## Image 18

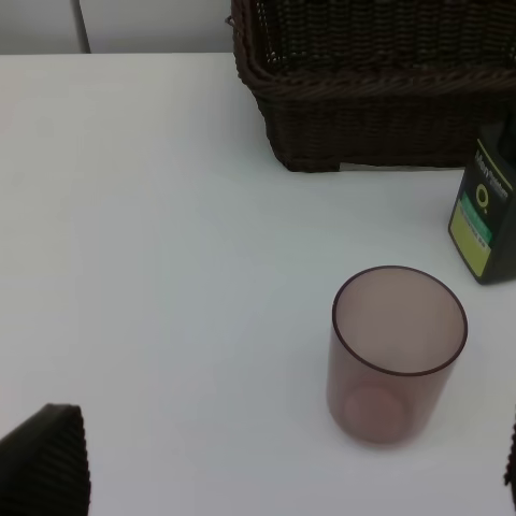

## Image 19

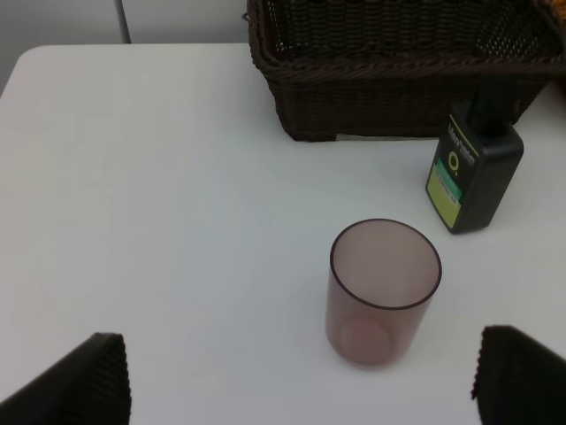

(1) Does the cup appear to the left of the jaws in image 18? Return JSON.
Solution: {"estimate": false}
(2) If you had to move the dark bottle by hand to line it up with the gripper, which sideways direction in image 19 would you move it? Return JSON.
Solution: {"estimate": "left"}
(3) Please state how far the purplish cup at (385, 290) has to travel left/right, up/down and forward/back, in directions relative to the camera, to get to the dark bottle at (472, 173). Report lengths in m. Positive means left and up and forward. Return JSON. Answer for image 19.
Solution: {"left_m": -0.068, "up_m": 0.087, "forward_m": 0.012}
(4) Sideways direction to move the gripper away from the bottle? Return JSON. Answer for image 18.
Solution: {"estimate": "left"}
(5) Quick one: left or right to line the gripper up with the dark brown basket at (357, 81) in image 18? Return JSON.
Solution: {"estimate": "right"}
